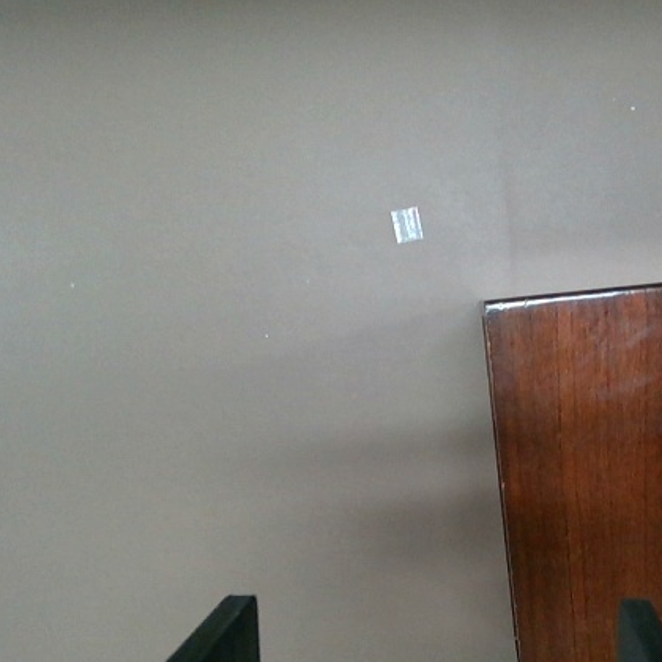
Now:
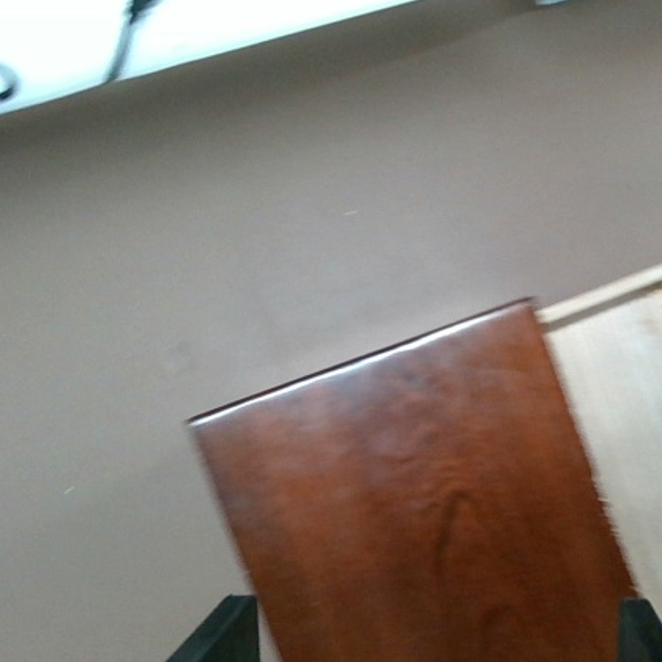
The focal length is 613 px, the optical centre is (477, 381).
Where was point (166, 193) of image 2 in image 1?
[438, 35]
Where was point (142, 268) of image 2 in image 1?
[394, 116]
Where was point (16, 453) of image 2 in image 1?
[223, 284]
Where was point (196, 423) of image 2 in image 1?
[493, 307]
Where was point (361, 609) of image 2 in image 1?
[613, 556]
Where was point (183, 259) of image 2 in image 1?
[439, 116]
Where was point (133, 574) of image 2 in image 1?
[310, 439]
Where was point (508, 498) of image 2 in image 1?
out of view
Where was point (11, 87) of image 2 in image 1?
out of view
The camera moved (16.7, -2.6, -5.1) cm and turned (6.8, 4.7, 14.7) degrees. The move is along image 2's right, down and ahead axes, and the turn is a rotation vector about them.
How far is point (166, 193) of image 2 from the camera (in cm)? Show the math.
Match in image 1: (438, 35)
Lens distortion: small
Corrected for the turn = (438, 35) rotated by (-6.8, -4.7, -14.7) degrees = (317, 147)
Parallax in x = 317 - 166 = 151 px
Pixels from centre = 317 - 477 = -160 px
Depth = (focal length * move right - pixels from centre * move ahead) / parallax = (613 * 16.7 - (-160) * (-5.1)) / 151 = (10237.1 - 816) / 151 = 9421.1 / 151 = 62.4 cm
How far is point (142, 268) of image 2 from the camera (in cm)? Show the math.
Match in image 1: (394, 116)
Lens distortion: small
Corrected for the turn = (394, 116) rotated by (-6.8, -4.7, -14.7) degrees = (293, 229)
Parallax in x = 293 - 142 = 151 px
Pixels from centre = 293 - 477 = -184 px
Depth = (focal length * move right - pixels from centre * move ahead) / parallax = (613 * 16.7 - (-184) * (-5.1)) / 151 = (10237.1 - 938.4) / 151 = 9298.7 / 151 = 61.6 cm
